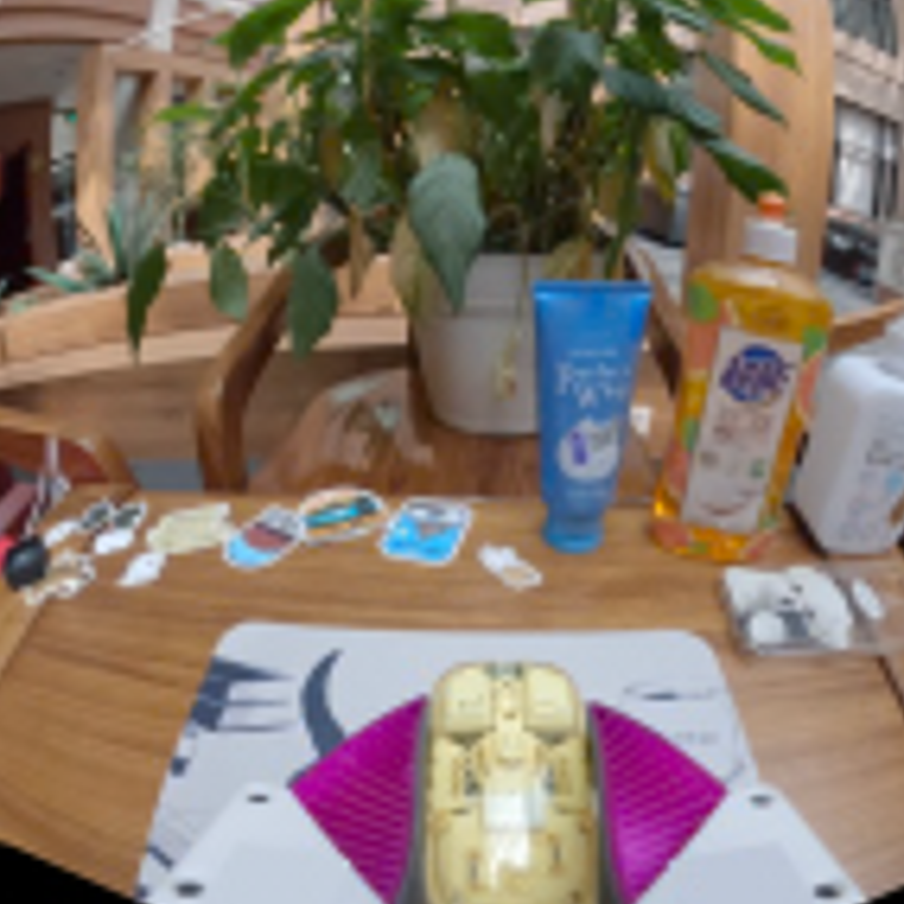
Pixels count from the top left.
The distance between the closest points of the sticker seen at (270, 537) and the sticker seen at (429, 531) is 0.056 m.
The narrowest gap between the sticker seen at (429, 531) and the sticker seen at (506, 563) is 0.017 m.
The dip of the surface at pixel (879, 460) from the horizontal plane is 89°.
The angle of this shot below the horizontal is 29°.
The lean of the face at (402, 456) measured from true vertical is 86°.
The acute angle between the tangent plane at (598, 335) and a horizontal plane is 84°.
